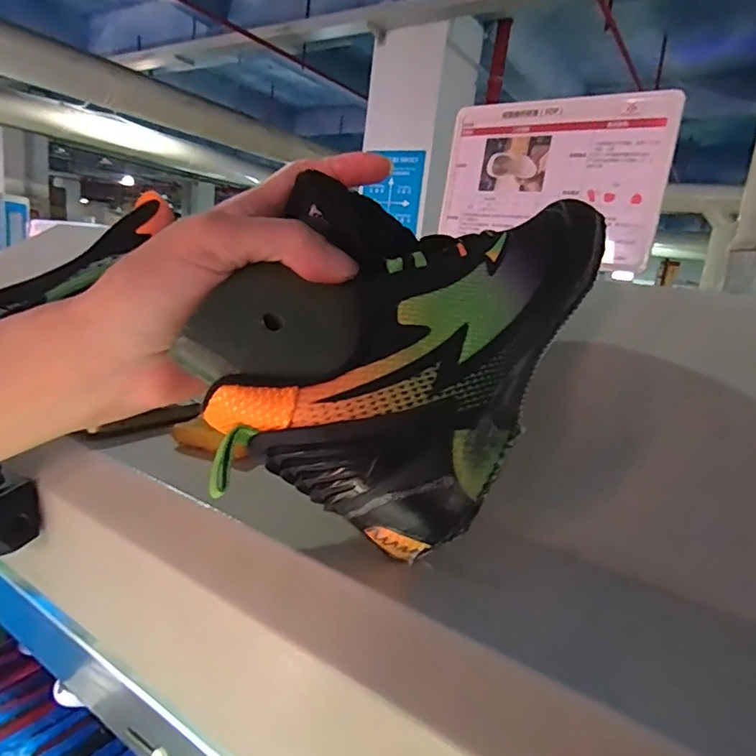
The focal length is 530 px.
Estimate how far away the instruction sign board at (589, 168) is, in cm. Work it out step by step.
Opposite edges: (445, 182), (667, 182)
Real span ≈ 30.0 cm
Apparent span = 667 - 445 = 222 px
Depth = focal length * real span / apparent span = 530 * 30.0 / 222 = 71.6 cm
